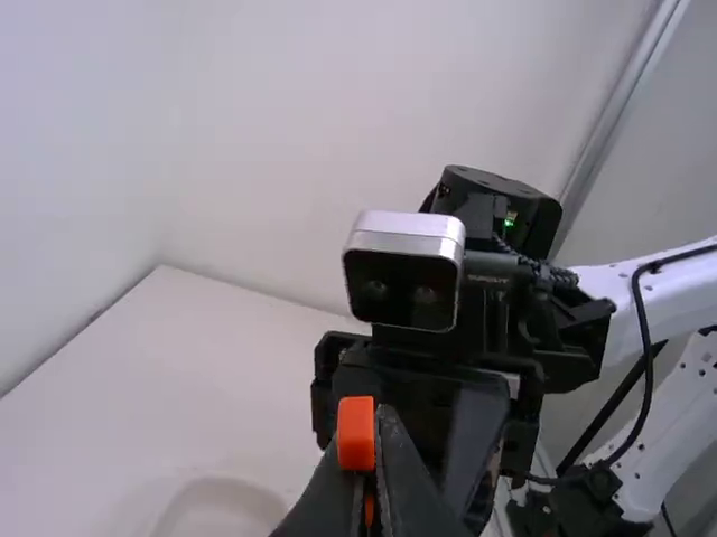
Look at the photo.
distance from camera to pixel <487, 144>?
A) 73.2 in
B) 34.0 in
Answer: B
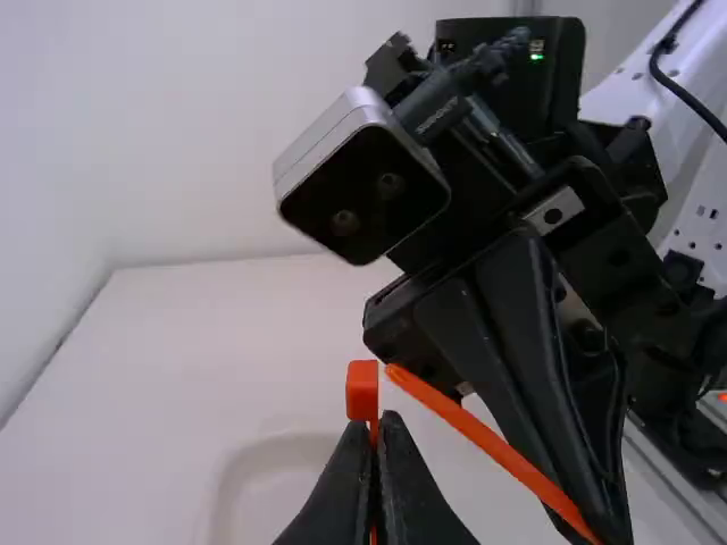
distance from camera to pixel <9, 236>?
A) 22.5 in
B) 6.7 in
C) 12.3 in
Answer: A
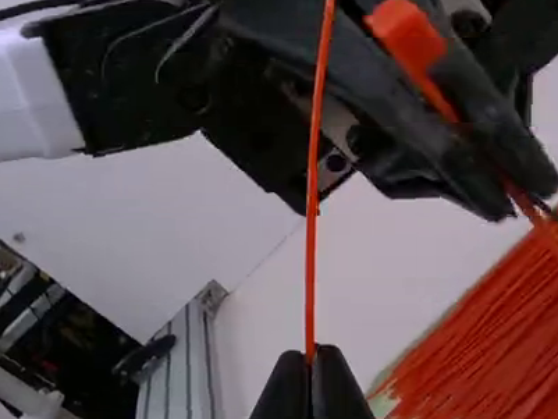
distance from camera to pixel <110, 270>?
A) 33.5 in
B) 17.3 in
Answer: A
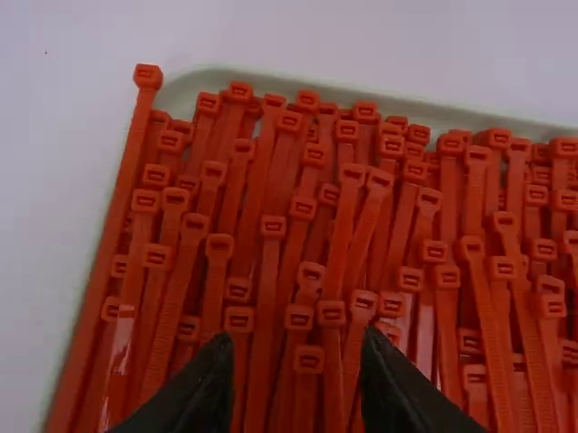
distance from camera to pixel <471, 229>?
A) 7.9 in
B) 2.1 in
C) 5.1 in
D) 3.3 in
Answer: C
